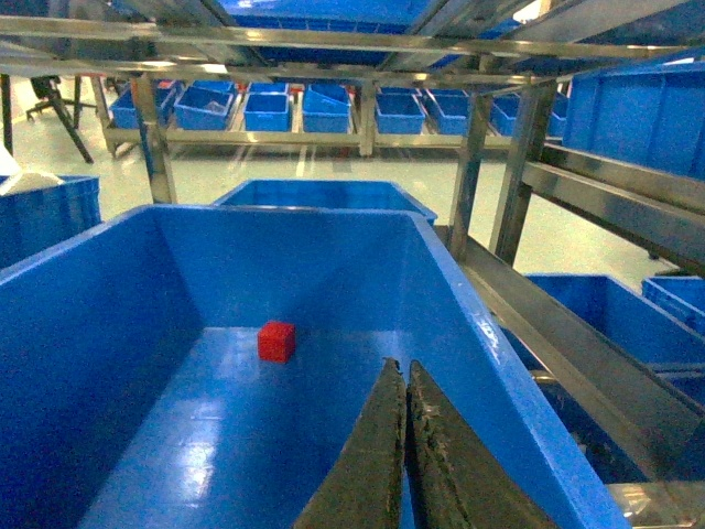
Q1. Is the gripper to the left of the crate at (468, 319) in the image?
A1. yes

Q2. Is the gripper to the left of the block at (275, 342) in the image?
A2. no

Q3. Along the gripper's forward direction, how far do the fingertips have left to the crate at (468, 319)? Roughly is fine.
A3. about 6 inches

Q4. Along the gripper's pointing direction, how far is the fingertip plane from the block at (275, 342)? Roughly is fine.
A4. about 13 inches

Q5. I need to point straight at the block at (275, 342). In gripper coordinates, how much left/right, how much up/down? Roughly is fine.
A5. 5 inches left, 10 inches down

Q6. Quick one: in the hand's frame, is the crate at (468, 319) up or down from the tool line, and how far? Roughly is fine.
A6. 4 inches down

